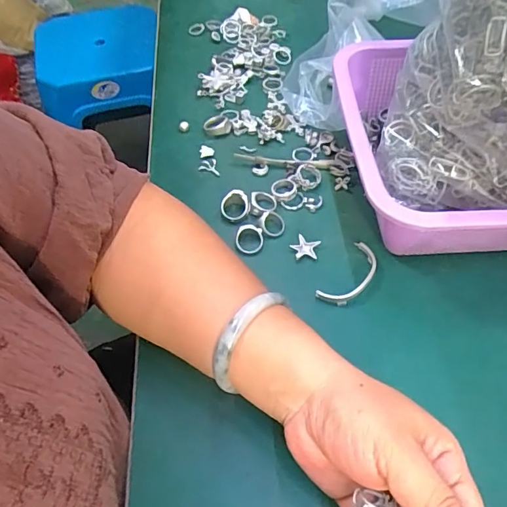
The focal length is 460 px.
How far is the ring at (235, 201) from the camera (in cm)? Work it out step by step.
Opposite edges: (234, 188), (234, 222)
True size ≈ 3.0 cm
Size in pixels = 222 - 188 = 34 px
Distance = focal length * true size / size in pixels = 460 * 3.0 / 34 = 40.6 cm
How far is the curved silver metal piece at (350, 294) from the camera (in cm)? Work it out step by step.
Opposite edges: (368, 246), (324, 301)
True size ≈ 5.7 cm
Size in pixels = sqrt((368 - 324)^2 + (301 - 246)^2) = 70 px
Distance = focal length * true size / size in pixels = 460 * 5.7 / 70 = 37.5 cm
